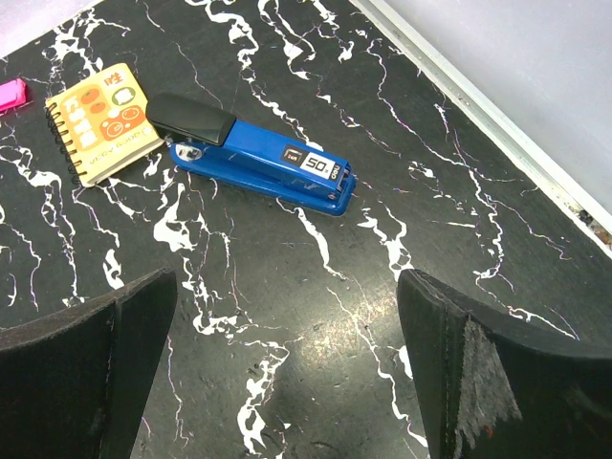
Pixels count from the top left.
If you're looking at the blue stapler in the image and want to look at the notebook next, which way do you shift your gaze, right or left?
left

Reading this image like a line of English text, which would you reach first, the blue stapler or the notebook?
the notebook

